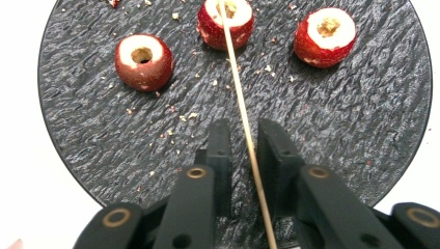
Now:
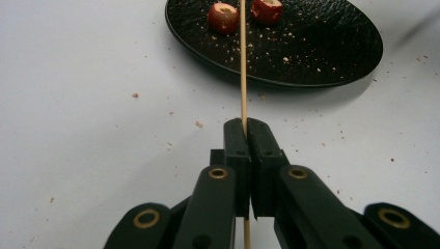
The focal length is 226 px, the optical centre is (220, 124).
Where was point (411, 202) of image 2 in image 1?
out of view
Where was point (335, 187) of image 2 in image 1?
out of view
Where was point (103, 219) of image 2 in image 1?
out of view
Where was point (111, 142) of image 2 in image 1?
out of view
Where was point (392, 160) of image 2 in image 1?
out of view
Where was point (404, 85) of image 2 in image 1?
out of view
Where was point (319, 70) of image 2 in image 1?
hidden
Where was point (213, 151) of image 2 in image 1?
on the gripper
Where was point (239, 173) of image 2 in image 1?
on the gripper
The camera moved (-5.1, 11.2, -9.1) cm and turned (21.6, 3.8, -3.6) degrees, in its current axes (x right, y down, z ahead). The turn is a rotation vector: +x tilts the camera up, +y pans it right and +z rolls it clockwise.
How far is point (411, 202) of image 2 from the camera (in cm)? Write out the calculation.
In image 1: out of view, so can't triangulate
Depth ≈ 13.8 cm
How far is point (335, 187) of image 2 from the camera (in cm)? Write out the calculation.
In image 1: out of view, so can't triangulate
Depth ≈ 14.0 cm
